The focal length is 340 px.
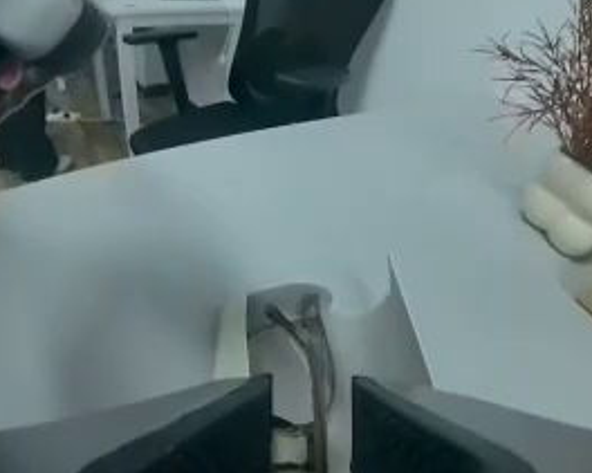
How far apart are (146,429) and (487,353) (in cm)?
20.0

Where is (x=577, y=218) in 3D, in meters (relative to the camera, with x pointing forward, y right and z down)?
(0.256, 0.259, -0.013)

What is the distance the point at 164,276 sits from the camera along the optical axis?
209 mm

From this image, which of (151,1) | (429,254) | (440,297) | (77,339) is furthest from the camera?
(151,1)

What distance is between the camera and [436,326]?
0.206m

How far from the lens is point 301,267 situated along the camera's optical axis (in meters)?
0.232

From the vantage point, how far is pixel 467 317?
8.41 inches

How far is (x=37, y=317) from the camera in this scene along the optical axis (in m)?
0.170

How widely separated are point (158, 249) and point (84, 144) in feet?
6.000

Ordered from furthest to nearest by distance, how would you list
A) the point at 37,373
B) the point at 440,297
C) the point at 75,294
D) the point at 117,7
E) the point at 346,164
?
1. the point at 117,7
2. the point at 346,164
3. the point at 440,297
4. the point at 75,294
5. the point at 37,373

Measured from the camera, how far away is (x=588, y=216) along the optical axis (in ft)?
0.802

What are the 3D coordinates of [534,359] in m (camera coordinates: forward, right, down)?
(0.189, 0.156, 0.084)

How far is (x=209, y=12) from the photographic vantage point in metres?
1.192

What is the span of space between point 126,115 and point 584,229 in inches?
58.48

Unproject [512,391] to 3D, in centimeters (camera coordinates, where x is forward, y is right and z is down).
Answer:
(17.3, 12.8, 9.5)

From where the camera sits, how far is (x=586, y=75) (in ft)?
0.718

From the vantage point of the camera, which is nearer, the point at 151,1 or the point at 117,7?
the point at 117,7

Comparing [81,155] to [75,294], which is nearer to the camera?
[75,294]

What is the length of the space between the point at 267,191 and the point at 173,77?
0.925m

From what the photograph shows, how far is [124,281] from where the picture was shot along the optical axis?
200 millimetres

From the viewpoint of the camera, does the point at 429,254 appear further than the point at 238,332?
Yes

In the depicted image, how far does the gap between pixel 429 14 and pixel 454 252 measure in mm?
830

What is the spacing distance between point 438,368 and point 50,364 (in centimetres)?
21.2
